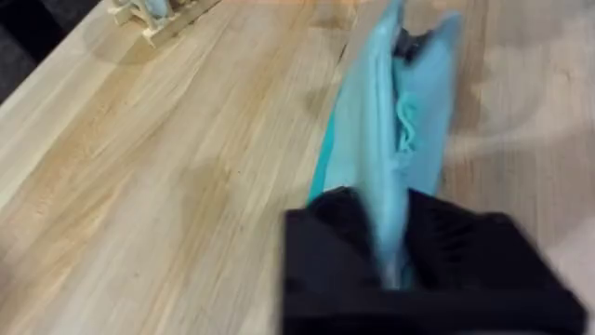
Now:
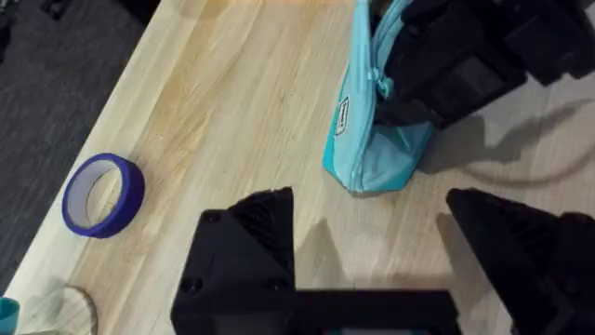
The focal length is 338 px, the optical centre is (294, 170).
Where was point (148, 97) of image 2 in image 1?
[26, 154]
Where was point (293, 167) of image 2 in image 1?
[241, 272]
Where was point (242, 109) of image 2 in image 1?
[170, 184]
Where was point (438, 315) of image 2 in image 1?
on the gripper
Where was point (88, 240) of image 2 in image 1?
out of view
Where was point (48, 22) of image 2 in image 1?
out of view
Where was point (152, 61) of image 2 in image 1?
[41, 107]
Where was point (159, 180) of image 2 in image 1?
[22, 284]
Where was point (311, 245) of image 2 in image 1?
out of view
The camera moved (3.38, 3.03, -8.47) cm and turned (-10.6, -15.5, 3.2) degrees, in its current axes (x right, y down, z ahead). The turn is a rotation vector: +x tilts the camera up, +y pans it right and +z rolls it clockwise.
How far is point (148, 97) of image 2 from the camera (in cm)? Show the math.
Match in image 1: (26, 154)
Lens distortion: small
With the camera's turn undone = (26, 154) rotated by (10.6, 15.5, -3.2) degrees = (146, 108)
Disparity in y = 108 - 97 = 11 px
Pixels from centre = 108 - 170 = -62 px
Depth = (focal length * move down - pixels from centre * move ahead) / disparity = (338 * 3.03 - (-62) * (-8.47)) / 11 = (1024.14 - 525.14) / 11 = 499 / 11 = 45.4 cm
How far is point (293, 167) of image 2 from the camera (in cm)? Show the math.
Match in image 1: (241, 272)
Lens distortion: small
With the camera's turn undone = (241, 272) rotated by (10.6, 15.5, -3.2) degrees = (337, 206)
Disparity in x = 337 - 293 = 44 px
Pixels from centre = 337 - 294 = 43 px
Depth = (focal length * move right - pixels from centre * move ahead) / disparity = (338 * 3.38 - 43 * (-8.47)) / 44 = (1142.44 - (-364.21)) / 44 = 1506.65 / 44 = 34.2 cm
